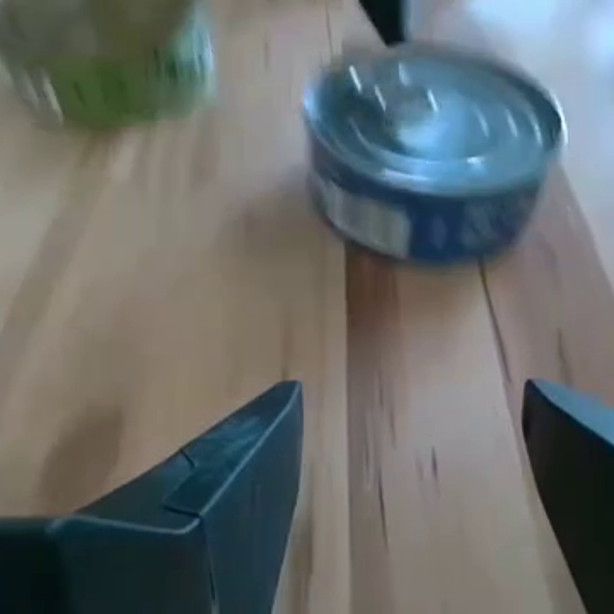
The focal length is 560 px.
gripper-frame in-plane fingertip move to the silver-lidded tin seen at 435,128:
1 cm right, then 5 cm up
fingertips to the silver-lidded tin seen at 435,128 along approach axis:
9 cm
